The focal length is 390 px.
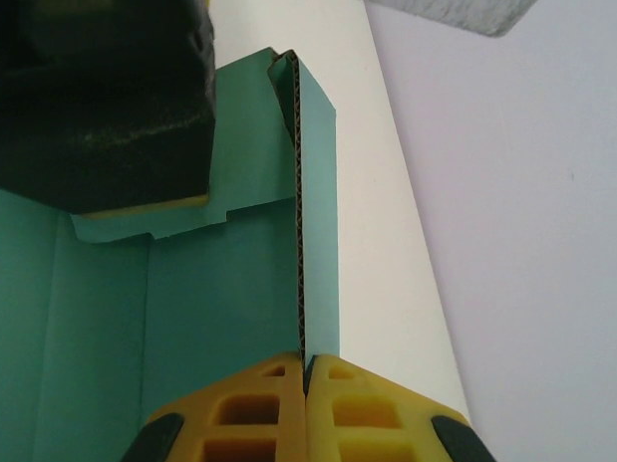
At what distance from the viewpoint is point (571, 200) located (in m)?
0.409

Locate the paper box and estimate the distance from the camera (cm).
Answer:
(185, 310), 16.0 cm

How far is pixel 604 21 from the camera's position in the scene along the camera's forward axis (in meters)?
0.353

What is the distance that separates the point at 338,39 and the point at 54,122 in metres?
0.363

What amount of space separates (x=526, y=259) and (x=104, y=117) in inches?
18.98

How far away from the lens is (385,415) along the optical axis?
0.233 feet

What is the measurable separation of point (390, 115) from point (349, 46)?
0.346ft

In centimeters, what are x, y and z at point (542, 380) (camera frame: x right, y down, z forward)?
(29.8, 19.1, 49.2)

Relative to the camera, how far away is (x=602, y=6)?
1.150ft

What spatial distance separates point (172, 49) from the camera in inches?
2.99

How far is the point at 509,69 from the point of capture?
0.406 meters

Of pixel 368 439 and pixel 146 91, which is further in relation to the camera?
pixel 146 91

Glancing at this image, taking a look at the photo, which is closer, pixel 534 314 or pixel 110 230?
pixel 110 230

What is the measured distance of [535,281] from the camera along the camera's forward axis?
0.457m

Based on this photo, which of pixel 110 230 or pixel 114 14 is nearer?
pixel 114 14

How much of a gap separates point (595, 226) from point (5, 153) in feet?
1.595

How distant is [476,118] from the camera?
1.442ft

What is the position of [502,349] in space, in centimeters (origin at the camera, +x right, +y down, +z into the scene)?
(25.6, 15.7, 51.1)
